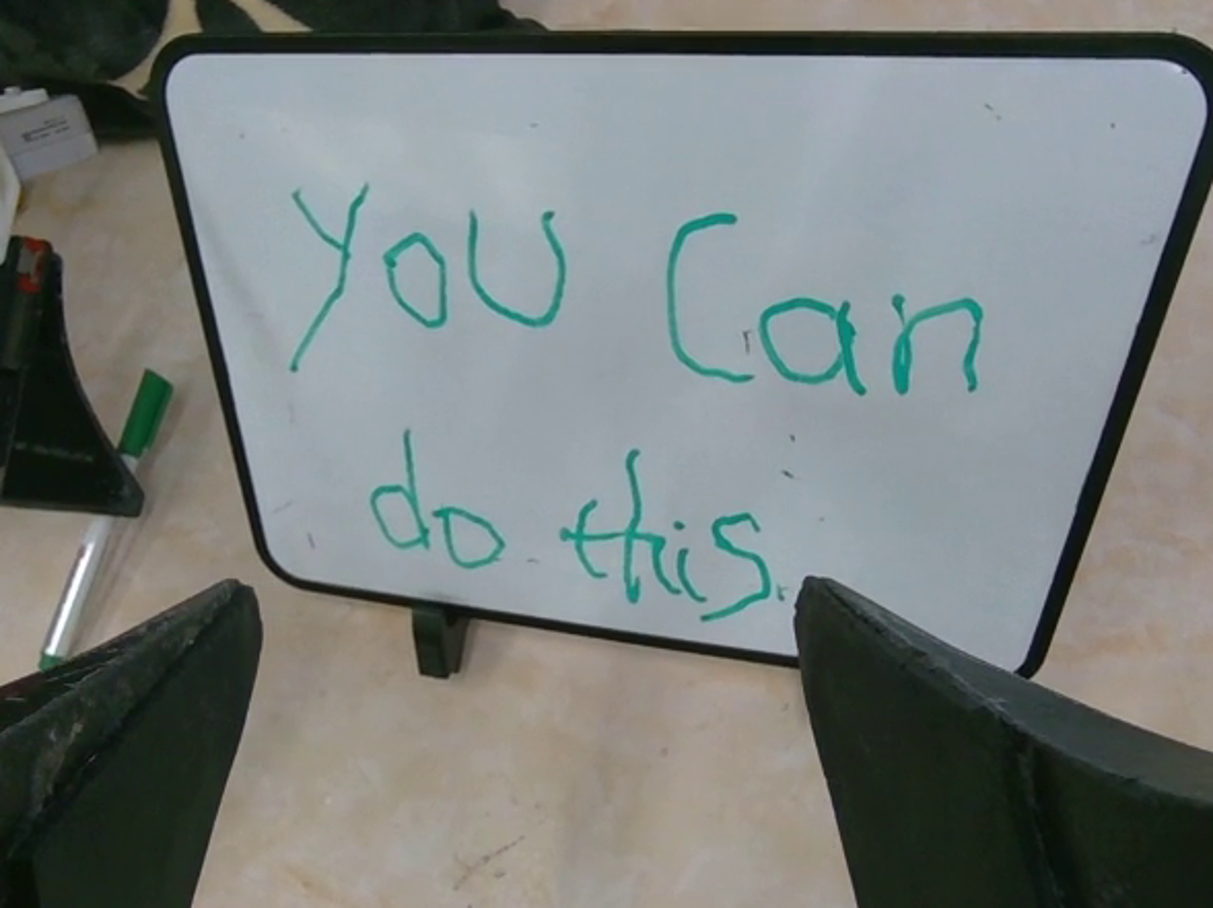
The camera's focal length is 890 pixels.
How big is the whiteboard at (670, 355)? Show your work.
True size ~ 30.0 cm
Opposite edges: (211, 355), (1150, 355)
Apparent size = 1150 - 211 = 939 px
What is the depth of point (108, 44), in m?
0.430
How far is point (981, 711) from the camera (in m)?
0.089
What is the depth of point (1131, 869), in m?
0.064
